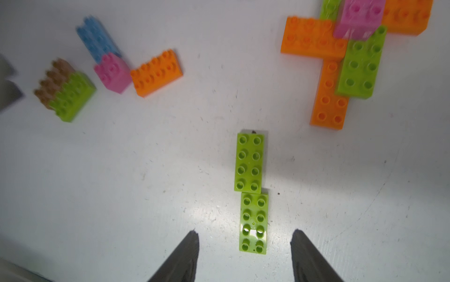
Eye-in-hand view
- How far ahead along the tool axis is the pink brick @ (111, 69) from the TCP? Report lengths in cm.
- about 15.3 cm
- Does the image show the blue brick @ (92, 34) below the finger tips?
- no
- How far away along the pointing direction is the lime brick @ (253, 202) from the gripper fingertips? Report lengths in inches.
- about 2.8 in
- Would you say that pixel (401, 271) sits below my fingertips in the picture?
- yes
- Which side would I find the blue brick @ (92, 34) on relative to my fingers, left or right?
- left
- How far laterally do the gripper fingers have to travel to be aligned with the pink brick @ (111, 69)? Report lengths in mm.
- 154 mm to the left
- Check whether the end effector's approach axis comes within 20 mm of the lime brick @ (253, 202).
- no
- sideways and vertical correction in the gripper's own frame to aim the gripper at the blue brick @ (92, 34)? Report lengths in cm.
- 19.2 cm to the left, 11.6 cm up
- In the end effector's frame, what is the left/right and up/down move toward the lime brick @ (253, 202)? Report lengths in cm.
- 2.2 cm to the right, 4.6 cm down
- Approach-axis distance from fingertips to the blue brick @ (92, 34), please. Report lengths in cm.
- about 18.9 cm
